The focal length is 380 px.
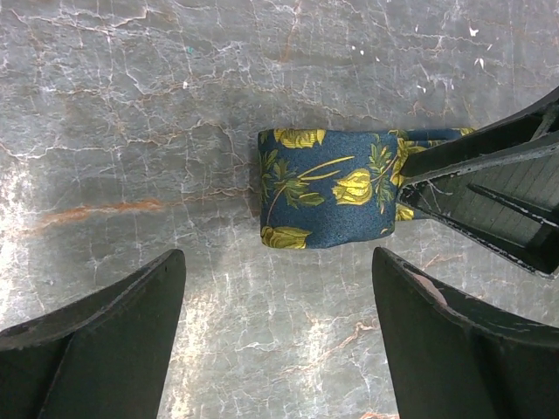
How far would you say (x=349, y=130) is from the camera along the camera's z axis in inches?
9.68

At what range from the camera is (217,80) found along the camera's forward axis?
20.4cm

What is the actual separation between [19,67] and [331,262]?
0.192 metres

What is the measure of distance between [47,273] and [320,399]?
0.178 m

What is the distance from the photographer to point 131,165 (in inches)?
7.32

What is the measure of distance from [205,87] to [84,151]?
69 mm

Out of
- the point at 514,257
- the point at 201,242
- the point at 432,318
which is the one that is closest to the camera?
the point at 432,318

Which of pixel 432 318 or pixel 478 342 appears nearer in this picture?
pixel 478 342

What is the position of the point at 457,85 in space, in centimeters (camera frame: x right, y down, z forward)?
(13.9, -9.7, 29.2)

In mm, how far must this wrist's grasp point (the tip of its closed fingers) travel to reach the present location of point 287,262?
81

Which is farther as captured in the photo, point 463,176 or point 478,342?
point 463,176

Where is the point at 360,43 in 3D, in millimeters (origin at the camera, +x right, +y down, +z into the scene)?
(53, -109, 247)

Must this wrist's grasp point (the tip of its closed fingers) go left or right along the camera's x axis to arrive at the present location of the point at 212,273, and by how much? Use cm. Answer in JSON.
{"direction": "left", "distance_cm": 3.6}

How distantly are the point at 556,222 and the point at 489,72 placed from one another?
0.628 ft

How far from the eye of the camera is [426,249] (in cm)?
28.4

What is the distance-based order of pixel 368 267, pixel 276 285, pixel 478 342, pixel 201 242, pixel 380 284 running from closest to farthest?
1. pixel 478 342
2. pixel 380 284
3. pixel 201 242
4. pixel 276 285
5. pixel 368 267

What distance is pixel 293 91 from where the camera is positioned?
0.225 metres

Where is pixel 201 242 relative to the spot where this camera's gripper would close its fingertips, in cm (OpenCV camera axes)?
(-4.1, -0.1, 5.4)

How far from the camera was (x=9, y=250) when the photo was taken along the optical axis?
0.164m

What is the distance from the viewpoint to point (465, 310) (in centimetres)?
8.6

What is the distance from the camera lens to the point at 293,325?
9.15 inches

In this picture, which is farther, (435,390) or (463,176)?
(463,176)

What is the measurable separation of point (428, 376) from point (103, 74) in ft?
0.596

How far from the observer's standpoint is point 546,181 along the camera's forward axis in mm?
167

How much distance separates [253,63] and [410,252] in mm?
171

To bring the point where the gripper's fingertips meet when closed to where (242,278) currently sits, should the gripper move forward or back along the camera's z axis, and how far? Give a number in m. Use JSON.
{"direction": "forward", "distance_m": 0.066}

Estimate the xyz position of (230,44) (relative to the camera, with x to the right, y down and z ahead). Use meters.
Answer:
(-0.027, -0.090, 0.206)
